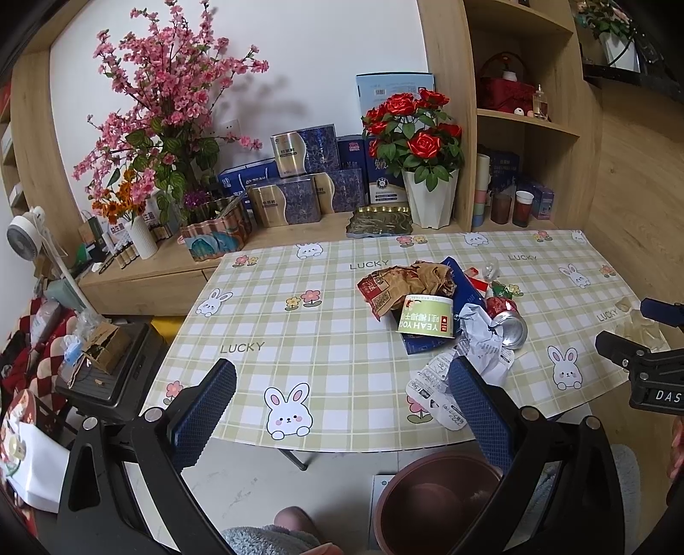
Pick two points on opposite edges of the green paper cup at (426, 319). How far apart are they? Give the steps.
Actual span ≈ 5.3 cm
Opposite edges: (425, 335), (430, 295)
Apparent span = √((430 - 425)² + (335 - 295)²) = 40 px
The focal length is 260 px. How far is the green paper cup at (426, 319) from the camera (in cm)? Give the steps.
Distance = focal length · actual span / apparent span = 260 · 5.3 / 40 = 34.5 cm
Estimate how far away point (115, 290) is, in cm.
95.1
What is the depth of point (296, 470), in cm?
67.4
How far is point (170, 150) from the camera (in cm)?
71.6
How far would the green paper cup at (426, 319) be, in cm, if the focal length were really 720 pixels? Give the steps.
Distance = focal length · actual span / apparent span = 720 · 5.3 / 40 = 95.4 cm
